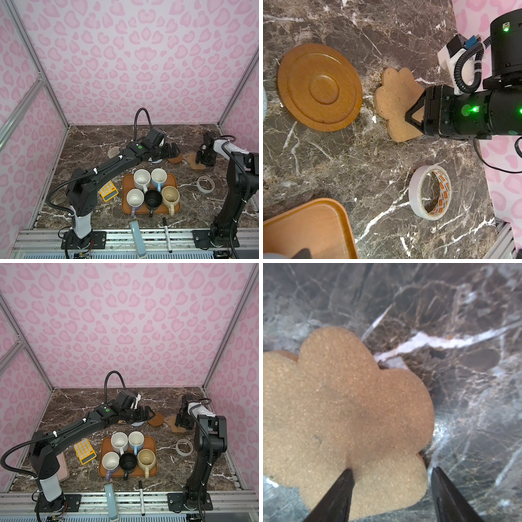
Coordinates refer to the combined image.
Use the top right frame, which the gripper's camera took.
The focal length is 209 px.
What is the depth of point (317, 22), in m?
0.290
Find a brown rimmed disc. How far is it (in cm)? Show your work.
Position in the image: (320, 86)
Edge pixels: (288, 111), (350, 63)
Size in pixels = sqrt((350 - 288)**2 + (111 - 63)**2) = 78 px
Actual size ~ 10.7 cm
Distance from the camera = focal length * actual size / size in pixels = 209 * 10.7 / 78 = 28.7 cm
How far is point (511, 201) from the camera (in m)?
0.602
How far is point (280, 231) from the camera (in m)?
0.239
